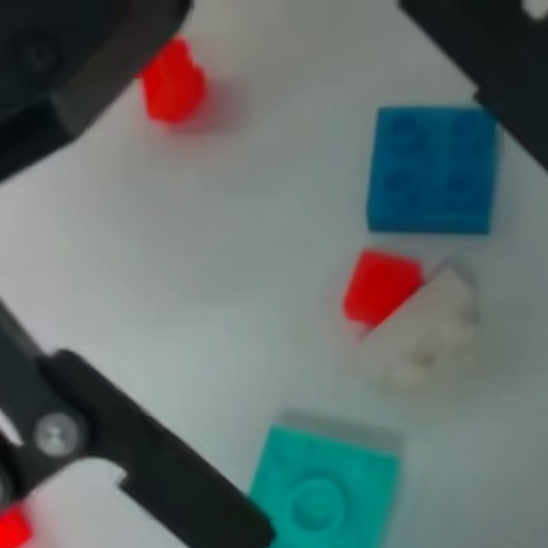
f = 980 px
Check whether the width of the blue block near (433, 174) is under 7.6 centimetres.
Yes
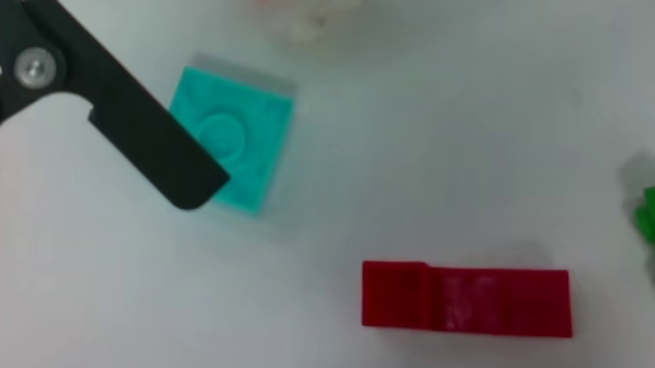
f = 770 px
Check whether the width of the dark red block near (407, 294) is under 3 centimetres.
Yes
